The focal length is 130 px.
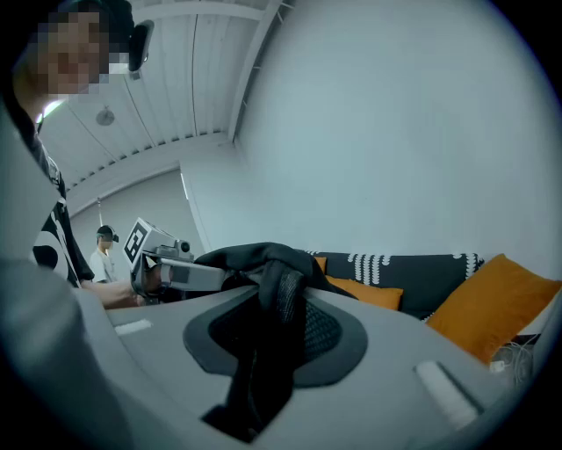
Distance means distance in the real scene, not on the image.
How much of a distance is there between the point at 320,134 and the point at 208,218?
1937 mm

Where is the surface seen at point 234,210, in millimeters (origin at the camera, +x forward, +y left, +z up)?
(2180, 735, 207)

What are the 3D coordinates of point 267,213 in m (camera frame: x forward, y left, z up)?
(2.035, 0.170, 0.149)

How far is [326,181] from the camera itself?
3.281 ft

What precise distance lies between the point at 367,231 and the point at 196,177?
2.476 meters

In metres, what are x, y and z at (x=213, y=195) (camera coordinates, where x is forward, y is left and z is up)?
(2.080, 1.082, 0.456)

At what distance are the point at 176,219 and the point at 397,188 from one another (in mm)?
2793

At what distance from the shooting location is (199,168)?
2.026 meters

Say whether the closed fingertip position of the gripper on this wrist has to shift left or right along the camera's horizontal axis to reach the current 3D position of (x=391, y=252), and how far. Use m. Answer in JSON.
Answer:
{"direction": "right", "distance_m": 0.736}

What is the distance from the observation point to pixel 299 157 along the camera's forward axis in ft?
3.794

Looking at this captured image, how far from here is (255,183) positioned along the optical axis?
207.8 cm

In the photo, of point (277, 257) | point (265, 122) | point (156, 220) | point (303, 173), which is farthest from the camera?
point (156, 220)

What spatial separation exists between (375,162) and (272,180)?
1.217m

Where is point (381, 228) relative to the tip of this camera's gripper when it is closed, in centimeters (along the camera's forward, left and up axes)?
(62.2, -66.9, 1.3)

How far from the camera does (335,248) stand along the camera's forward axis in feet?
3.675

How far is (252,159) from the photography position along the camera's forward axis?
6.466ft

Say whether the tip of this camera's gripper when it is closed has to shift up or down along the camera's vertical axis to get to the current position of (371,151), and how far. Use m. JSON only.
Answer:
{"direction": "up", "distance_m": 0.472}

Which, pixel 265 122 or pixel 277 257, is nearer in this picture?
pixel 277 257

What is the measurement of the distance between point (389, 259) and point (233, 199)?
2199 millimetres

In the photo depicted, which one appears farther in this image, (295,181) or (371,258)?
(295,181)

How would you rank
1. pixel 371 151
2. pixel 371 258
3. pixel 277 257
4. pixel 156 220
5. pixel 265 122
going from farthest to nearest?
pixel 156 220 > pixel 265 122 > pixel 371 258 > pixel 371 151 > pixel 277 257

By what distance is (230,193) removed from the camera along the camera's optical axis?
218.2 centimetres

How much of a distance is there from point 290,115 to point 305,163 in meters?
0.506

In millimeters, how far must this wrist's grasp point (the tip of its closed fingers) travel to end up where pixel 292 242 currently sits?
1594

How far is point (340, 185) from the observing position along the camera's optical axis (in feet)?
2.976

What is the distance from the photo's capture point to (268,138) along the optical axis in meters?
1.465

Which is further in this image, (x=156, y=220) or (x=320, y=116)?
(x=156, y=220)
